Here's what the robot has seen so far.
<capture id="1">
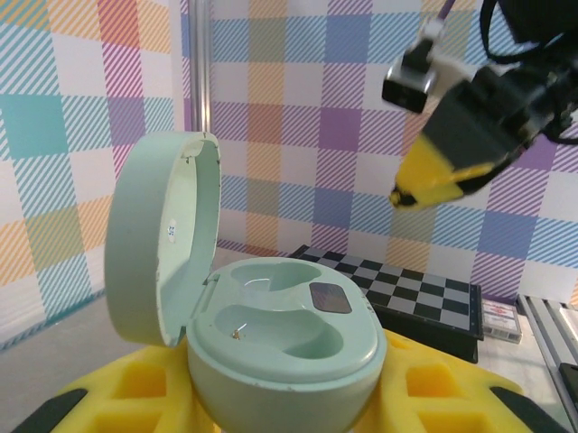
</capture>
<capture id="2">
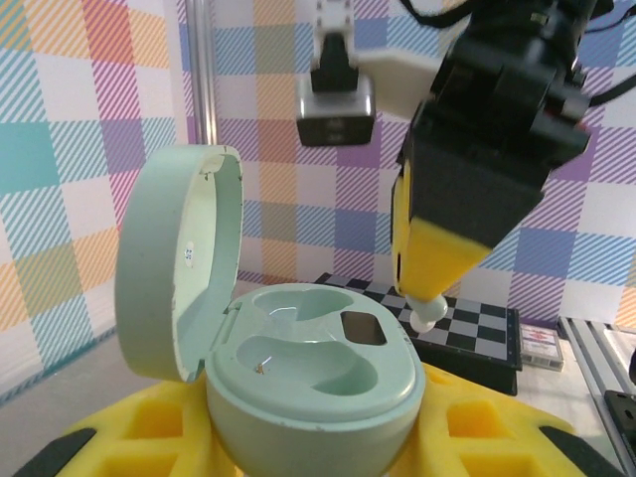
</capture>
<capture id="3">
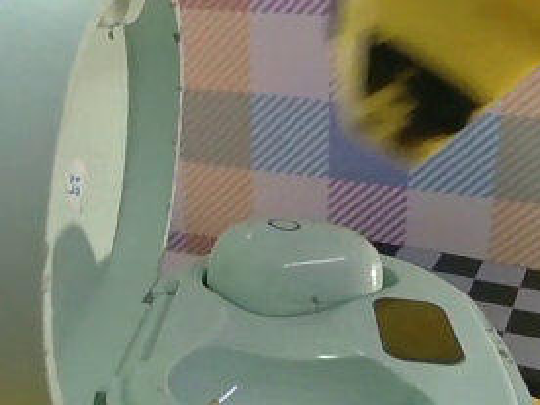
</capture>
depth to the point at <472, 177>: 30.1 inches
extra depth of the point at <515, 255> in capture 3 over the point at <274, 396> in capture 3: 27.9 inches
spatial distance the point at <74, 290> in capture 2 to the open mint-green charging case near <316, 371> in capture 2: 25.6 inches
